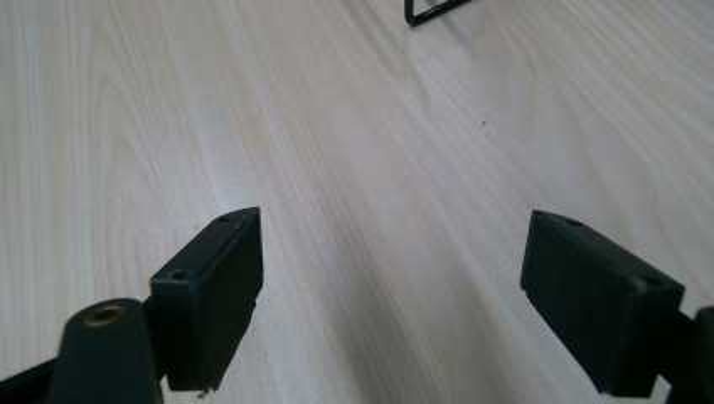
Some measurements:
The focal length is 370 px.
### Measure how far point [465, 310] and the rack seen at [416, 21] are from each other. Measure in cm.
Approximately 13.6 cm

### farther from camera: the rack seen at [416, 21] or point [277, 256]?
The rack seen at [416, 21]

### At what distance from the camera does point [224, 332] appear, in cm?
Approximately 7.4 cm

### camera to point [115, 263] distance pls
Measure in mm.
Approximately 153 mm

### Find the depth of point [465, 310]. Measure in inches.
Approximately 5.1 in

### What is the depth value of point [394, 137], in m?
Approximately 0.158 m

